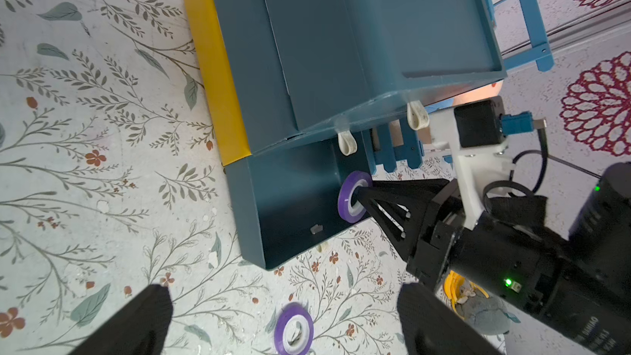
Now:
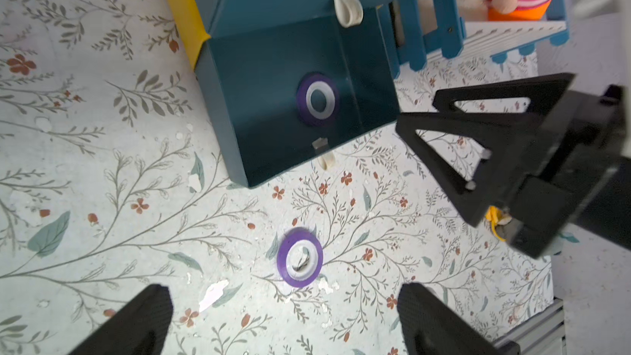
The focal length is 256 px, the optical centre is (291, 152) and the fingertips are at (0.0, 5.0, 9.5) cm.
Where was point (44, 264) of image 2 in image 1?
[81, 334]
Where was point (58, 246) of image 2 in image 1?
[95, 316]
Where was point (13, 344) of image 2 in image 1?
out of view
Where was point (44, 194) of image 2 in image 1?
[92, 267]
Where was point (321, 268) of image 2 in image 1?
[312, 343]
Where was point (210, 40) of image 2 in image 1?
[250, 156]
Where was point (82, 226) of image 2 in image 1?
[118, 297]
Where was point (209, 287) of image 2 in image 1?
out of view
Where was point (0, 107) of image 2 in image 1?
[73, 192]
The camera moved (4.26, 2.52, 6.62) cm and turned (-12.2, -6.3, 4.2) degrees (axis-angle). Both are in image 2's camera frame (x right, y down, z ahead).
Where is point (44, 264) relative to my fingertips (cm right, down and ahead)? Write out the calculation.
Match in image 1: (81, 334)
Lens distortion: small
Corrected for the turn = (81, 334) rotated by (12.2, 6.3, -4.2) degrees = (153, 263)
Parallax in x = 153 − 44 = 109 px
Pixels from centre = 153 − 291 = -138 px
Depth = (focal length × move right − pixels from centre × move ahead) ÷ parallax = (256 × 4.26 − (-138) × 6.62) ÷ 109 = (1090.56 − (-913.56)) ÷ 109 = 2004.12 ÷ 109 = 18.4 cm
Right of the camera ≈ -17.8 cm
Down from the camera ≈ 7.5 cm
From the fingertips = (right, down, depth) − fingertips = (-17.8, 7.5, 18.4) − (0.0, 5.0, 9.5) = (-17.8, 2.5, 8.9) cm
Between the fingers? no
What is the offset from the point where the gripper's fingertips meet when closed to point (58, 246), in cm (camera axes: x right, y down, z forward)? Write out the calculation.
Match in image 1: (95, 316)
Lens distortion: small
Corrected for the turn = (95, 316) rotated by (12.2, 6.3, -4.2) degrees = (161, 250)
Parallax in x = 161 − 58 = 103 px
Pixels from centre = 161 − 291 = -130 px
Depth = (focal length × move right − pixels from centre × move ahead) ÷ parallax = (256 × 4.26 − (-130) × 6.62) ÷ 103 = (1090.56 − (-860.6)) ÷ 103 = 1951.16 ÷ 103 = 18.9 cm
Right of the camera ≈ -17.2 cm
Down from the camera ≈ 6.5 cm
From the fingertips = (right, down, depth) − fingertips = (-17.2, 6.5, 18.9) − (0.0, 5.0, 9.5) = (-17.2, 1.5, 9.4) cm
Between the fingers? no
